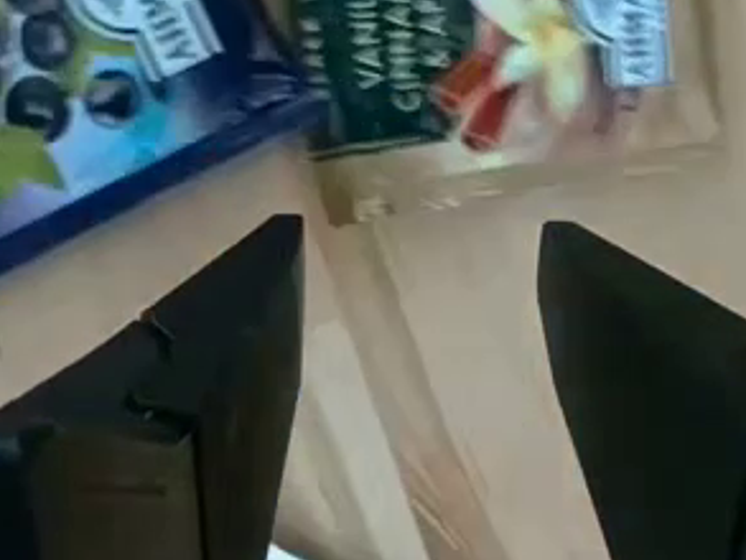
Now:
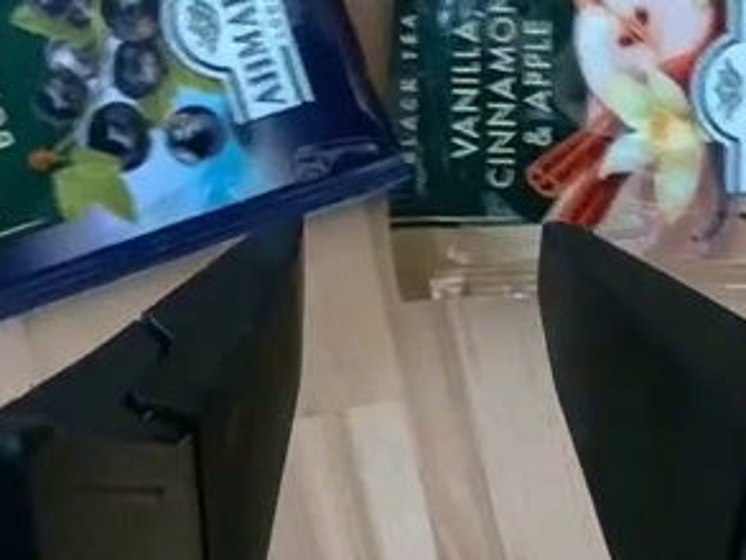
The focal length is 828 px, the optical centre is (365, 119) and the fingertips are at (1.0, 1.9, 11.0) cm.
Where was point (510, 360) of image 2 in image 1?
[441, 266]
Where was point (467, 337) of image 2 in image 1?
[392, 249]
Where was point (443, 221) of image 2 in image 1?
[360, 148]
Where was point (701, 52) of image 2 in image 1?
out of view
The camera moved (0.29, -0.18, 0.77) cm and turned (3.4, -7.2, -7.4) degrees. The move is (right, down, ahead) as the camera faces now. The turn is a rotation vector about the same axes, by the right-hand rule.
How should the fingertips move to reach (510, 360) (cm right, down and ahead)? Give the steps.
Same point in image 1: (441, 266)
Lens distortion: small
With the camera's turn undone = (441, 266) rotated by (-3.4, 7.2, 7.4) degrees = (526, 336)
Parallax in y = 336 - 360 = -24 px
Pixels from centre = 336 - 119 = 217 px
Depth = (focal length * move down - pixels from centre * move ahead) / parallax = (828 * (-0.18) - 217 * 0.77) / (-24) = (-149.04 - 167.09) / (-24) = -316.13 / (-24) = 13.2 cm
Right of the camera = (x - centre x) * depth / focal length = (510 - 365) * 13.2 / 828 = 2.3 cm
Down from the camera = (y - centre y) * depth / focal length = (360 - 119) * 13.2 / 828 = 3.8 cm
From the fingertips = (right, down, depth) - fingertips = (2.3, 3.8, 13.2) - (1.0, 1.9, 11.0) = (1.3, 1.9, 2.2) cm
Would the fingertips close on that exact spot? no
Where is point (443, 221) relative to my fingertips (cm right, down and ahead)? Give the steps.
Same point in image 1: (360, 148)
Lens distortion: small
With the camera's turn undone = (360, 148) rotated by (-3.4, 7.2, 7.4) degrees = (457, 204)
Parallax in y = 204 - 221 = -17 px
Pixels from centre = 204 - 119 = 85 px
Depth = (focal length * move down - pixels from centre * move ahead) / parallax = (828 * (-0.18) - 85 * 0.77) / (-17) = (-149.04 - 65.45) / (-17) = -214.49 / (-17) = 12.6 cm
Right of the camera = (x - centre x) * depth / focal length = (443 - 365) * 12.6 / 828 = 1.2 cm
Down from the camera = (y - centre y) * depth / focal length = (221 - 119) * 12.6 / 828 = 1.6 cm
From the fingertips = (right, down, depth) - fingertips = (1.2, 1.6, 12.6) - (1.0, 1.9, 11.0) = (0.2, -0.3, 1.6) cm
Would the fingertips close on that exact spot? no
